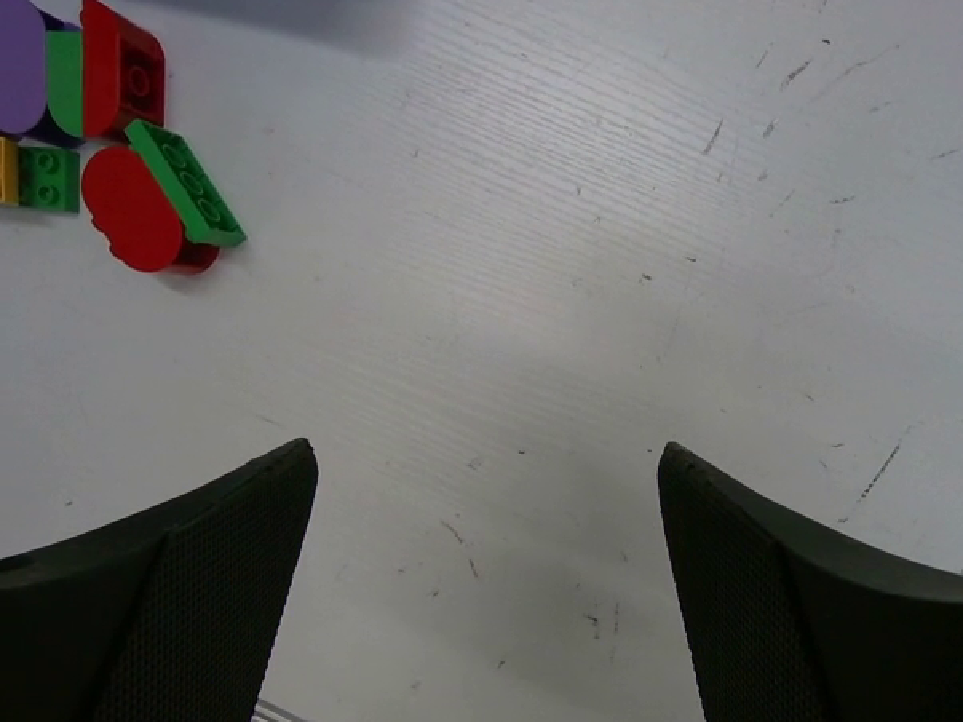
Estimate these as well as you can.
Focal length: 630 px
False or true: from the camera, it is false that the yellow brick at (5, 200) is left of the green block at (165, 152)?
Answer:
false
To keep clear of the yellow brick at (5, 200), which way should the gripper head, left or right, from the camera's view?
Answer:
right
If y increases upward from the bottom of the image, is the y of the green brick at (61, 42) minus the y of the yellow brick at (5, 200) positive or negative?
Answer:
positive
